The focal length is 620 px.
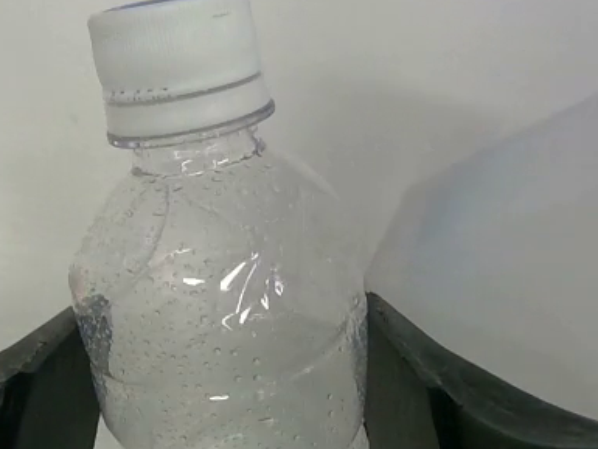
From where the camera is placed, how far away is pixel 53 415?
0.104 metres

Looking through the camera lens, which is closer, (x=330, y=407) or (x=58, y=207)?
(x=330, y=407)

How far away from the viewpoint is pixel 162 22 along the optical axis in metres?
0.106

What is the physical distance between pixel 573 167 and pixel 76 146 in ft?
1.031

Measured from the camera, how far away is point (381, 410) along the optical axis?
0.122m

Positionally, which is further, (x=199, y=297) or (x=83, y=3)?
(x=83, y=3)

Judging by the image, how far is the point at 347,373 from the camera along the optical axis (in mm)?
137

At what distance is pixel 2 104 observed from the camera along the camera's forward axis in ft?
0.936

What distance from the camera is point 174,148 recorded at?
11.5cm

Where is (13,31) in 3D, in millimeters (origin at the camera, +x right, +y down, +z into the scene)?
(-140, -94, 290)

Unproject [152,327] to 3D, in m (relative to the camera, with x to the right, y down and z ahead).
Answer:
(-0.028, 0.020, 0.117)

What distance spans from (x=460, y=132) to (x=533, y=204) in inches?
2.70

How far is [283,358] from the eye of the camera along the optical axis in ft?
0.407

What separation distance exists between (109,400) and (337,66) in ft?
0.887

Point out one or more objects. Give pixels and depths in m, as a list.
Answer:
- white cap [179, 64]: 0.108 m

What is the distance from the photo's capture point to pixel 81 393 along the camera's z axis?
0.396 ft

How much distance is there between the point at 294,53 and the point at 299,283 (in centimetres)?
24.7
